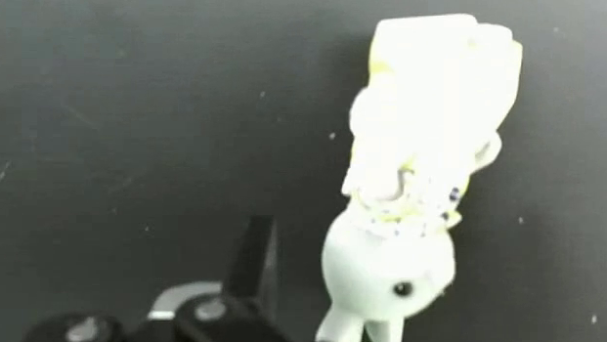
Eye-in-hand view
Quick one: depth of pixel (554, 23), in centimeters? Number only.
18.9

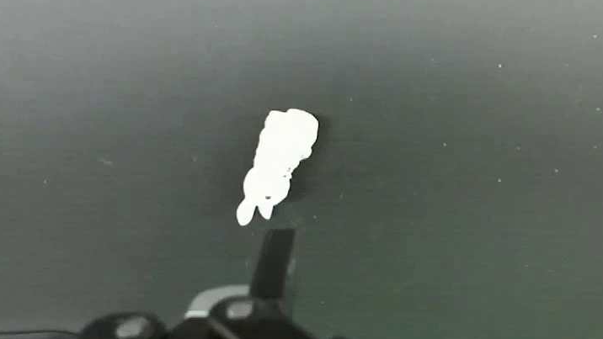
Quick one: depth of the toy at pixel (280, 161), in centimeters? Number only.
47.7

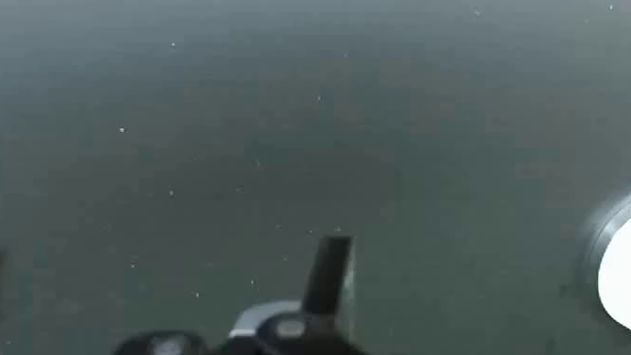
Quick one: depth of pixel (158, 219), in centimeters? Number only.
56.6

